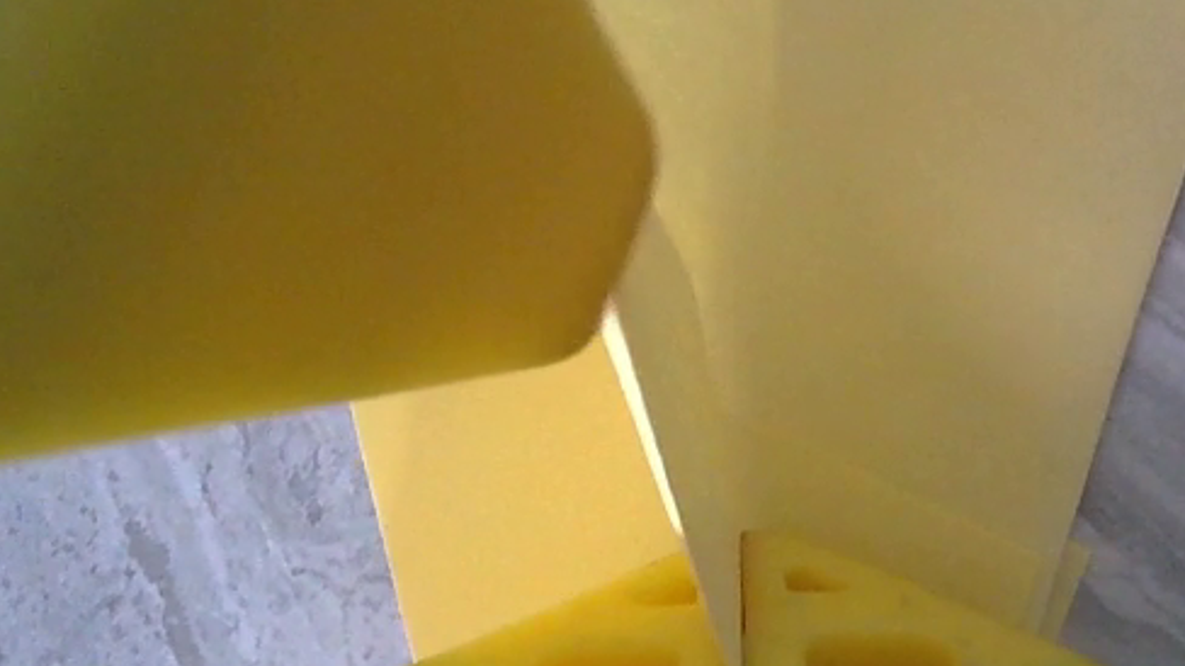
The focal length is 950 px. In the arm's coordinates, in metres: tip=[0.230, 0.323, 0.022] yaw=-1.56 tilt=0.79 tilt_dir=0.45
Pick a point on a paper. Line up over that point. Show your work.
Paper: pixel (994, 6)
Where the gripper would land: (761, 581)
Error right in the picture ~ 0.030 m
Error up in the picture ~ 0.058 m
Picture right, in the arm's axes = (cos(yaw), sin(yaw)) = (cos(-1.56), sin(-1.56)) = (0.011, -1.000)
Picture up, in the arm's axes = (-sin(yaw), cos(yaw)) = (1.000, 0.011)
Move = error right * picture right + error up * picture up = 0.030 * (0.011, -1.000) + 0.058 * (1.000, 0.011) = (0.058, -0.029) m
Goal = tip + move = (0.230, 0.323) + (0.058, -0.029) = (0.288, 0.294) m
Length of the move = sqrt(0.058**2 + (-0.029)**2) = 0.065 m
Lined up to begin with (within 0.02 m)? 0.065 >= 0.02, so no
